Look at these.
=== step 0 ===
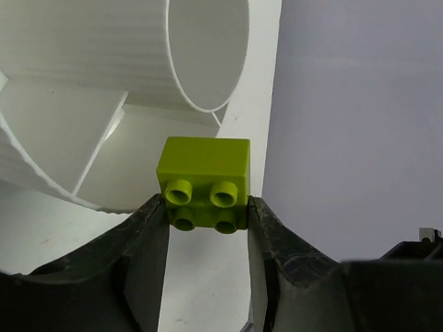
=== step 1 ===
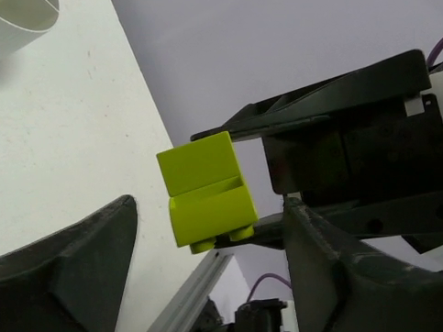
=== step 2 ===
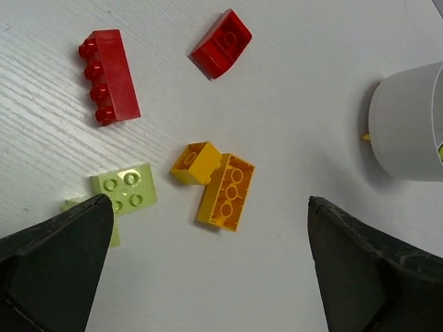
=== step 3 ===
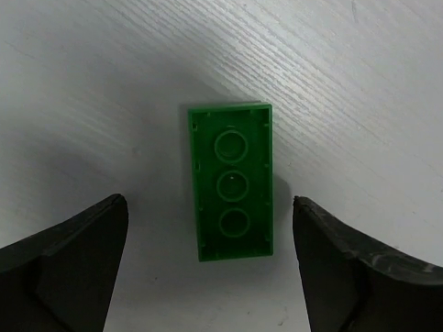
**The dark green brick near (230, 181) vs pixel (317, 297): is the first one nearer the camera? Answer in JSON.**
{"value": false}

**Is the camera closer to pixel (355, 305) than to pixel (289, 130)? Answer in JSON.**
{"value": true}

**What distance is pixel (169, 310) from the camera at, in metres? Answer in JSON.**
{"value_m": 0.170}

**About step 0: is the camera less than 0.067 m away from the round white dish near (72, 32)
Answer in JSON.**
{"value": false}

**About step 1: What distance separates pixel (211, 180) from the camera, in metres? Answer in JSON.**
{"value_m": 0.149}

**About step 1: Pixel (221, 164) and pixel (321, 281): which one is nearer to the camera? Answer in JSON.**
{"value": "pixel (321, 281)"}

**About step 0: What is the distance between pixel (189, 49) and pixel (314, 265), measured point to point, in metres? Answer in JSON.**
{"value_m": 0.119}

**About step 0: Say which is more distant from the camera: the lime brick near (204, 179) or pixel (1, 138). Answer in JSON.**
{"value": "lime brick near (204, 179)"}

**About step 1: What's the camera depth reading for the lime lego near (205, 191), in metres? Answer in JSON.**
{"value_m": 0.146}

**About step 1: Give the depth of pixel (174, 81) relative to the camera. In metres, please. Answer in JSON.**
{"value_m": 0.785}

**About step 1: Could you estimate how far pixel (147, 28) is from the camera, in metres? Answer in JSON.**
{"value_m": 0.781}

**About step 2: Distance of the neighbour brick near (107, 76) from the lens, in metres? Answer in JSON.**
{"value_m": 0.247}

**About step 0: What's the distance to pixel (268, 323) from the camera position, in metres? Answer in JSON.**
{"value_m": 0.080}

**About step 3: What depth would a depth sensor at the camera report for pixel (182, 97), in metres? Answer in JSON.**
{"value_m": 0.143}

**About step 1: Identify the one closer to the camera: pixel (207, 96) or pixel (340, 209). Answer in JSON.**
{"value": "pixel (340, 209)"}

